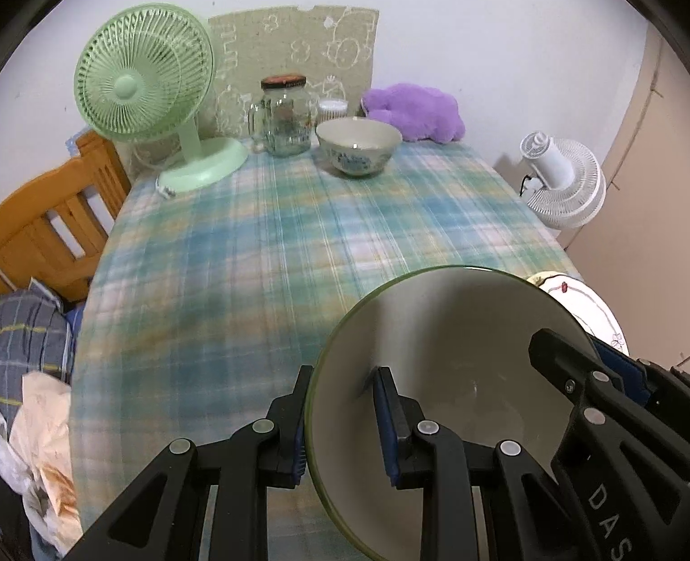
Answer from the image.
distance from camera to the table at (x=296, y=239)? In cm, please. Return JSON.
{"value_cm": 31.3}
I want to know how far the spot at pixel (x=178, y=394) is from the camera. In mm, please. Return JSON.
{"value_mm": 198}
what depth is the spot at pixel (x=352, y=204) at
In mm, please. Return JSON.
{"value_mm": 359}
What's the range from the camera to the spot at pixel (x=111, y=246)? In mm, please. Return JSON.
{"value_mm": 301}
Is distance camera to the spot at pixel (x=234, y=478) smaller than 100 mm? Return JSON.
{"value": true}
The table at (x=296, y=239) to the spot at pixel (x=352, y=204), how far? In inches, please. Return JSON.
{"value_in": 3.8}
